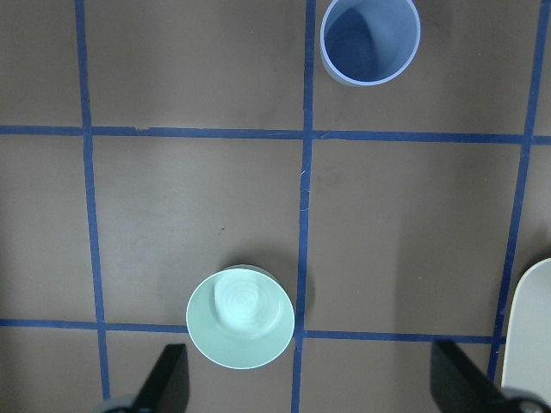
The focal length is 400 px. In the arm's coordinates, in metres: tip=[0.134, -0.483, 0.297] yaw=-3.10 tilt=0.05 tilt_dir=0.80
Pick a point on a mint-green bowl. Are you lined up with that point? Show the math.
Mint-green bowl: at (239, 314)
Spot straight below the gripper: (297, 219)
Error right in the picture ≈ -0.072 m
Error up in the picture ≈ -0.117 m
Picture right, in the arm's axes = (cos(yaw), sin(yaw)) = (cos(-3.10), sin(-3.10)) = (-0.999, -0.042)
Picture up, in the arm's axes = (-sin(yaw), cos(yaw)) = (0.042, -0.999)
Move = error right × picture right + error up × picture up = -0.072 × (-0.999, -0.042) + (-0.117) × (0.042, -0.999) = (0.067, 0.120) m
Goal = tip + move = (0.134, -0.483) + (0.067, 0.120) = (0.201, -0.363) m
Length of the move = √(0.067² + 0.120²) = 0.137 m
Lined up (within 0.02 m)? 0.137 ≥ 0.02, so no
